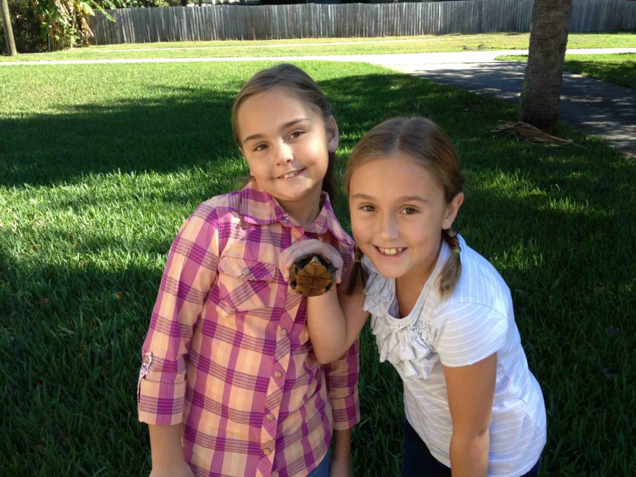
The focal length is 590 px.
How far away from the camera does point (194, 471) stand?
156 cm

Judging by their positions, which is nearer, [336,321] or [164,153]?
[336,321]

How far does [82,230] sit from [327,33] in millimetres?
28046

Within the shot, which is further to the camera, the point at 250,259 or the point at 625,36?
the point at 625,36

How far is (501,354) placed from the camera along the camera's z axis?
145 cm

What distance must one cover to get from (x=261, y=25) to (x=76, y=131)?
24.0 meters

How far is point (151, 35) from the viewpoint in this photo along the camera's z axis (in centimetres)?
2927

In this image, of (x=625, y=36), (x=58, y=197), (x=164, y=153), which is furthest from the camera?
(x=625, y=36)

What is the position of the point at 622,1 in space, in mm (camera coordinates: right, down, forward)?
(15437, -12031, 29859)

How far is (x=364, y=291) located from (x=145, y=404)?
63 cm

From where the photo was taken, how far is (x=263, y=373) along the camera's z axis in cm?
153

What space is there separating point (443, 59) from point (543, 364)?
14.7 m

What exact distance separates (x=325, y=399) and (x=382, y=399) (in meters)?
0.79

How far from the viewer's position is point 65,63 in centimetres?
1755

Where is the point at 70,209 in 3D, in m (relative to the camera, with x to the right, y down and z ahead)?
(-1.91, -0.22, 4.53)

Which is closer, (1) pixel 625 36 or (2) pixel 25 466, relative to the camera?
(2) pixel 25 466

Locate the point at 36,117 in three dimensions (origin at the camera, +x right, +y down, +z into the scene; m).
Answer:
(-4.17, -1.79, 8.73)

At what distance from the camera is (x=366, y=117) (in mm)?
7691

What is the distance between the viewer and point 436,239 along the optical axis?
57.7 inches

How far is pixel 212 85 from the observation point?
1155cm

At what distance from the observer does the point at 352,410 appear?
1838 mm

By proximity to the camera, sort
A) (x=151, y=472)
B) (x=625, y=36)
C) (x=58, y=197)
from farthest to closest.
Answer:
1. (x=625, y=36)
2. (x=58, y=197)
3. (x=151, y=472)

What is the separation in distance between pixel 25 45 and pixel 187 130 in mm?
21577
